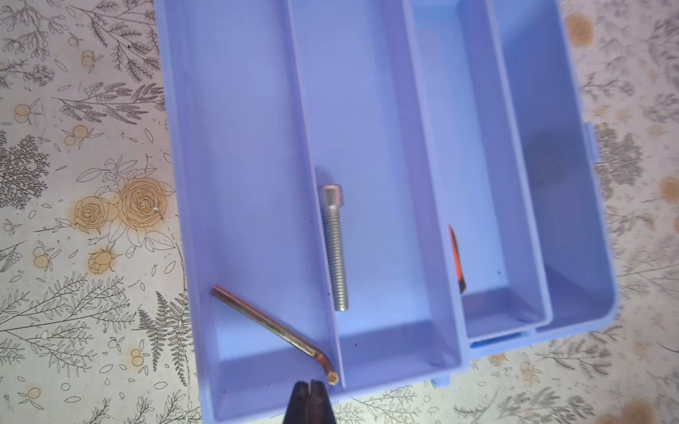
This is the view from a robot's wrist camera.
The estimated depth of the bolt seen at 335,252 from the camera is 14 centimetres.
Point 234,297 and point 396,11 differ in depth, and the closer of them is point 234,297.
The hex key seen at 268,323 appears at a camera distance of 13 centimetres.
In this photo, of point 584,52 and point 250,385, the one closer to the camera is point 250,385.
